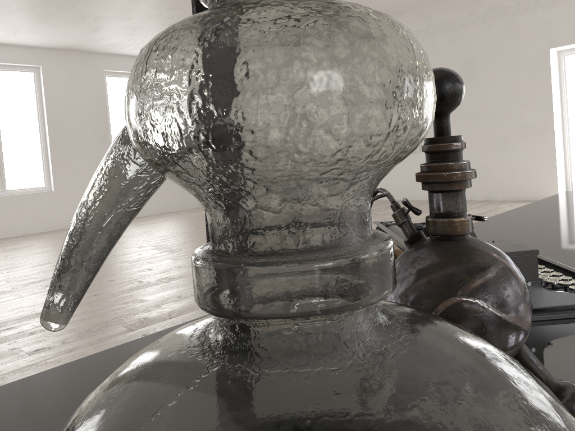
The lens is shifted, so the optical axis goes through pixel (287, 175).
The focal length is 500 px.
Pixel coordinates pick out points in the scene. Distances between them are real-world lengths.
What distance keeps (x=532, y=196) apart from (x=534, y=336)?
9142 millimetres

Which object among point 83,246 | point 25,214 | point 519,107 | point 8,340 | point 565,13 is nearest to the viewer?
point 83,246

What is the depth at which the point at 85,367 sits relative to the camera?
64 cm

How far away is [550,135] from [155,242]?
6.81m

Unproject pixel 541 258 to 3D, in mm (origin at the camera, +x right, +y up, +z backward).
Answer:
(448, -147, -876)

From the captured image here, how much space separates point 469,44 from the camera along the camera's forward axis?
9372 mm

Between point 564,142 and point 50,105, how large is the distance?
33.1ft

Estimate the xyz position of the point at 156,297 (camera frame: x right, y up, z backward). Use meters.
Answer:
(-1.15, -1.07, -4.34)

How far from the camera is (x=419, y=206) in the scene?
9.37 m

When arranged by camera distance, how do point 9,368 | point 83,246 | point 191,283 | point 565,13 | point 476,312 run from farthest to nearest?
point 565,13
point 191,283
point 9,368
point 476,312
point 83,246

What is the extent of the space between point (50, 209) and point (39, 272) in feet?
16.1

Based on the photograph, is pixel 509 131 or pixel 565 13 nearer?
pixel 565 13

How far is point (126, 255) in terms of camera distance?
6.65 meters

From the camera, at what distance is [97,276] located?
17.8 ft

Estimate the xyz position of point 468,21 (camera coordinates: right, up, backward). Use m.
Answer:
(3.40, 2.90, -9.34)

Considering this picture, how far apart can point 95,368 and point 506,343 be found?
498 millimetres

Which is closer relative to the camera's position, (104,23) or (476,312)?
(476,312)

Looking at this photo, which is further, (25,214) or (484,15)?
(25,214)

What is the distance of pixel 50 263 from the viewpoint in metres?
6.48

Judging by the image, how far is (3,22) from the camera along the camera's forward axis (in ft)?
27.7

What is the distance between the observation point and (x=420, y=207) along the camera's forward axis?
9.11 metres

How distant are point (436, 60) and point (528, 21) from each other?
5.88ft

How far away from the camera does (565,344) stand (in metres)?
0.59
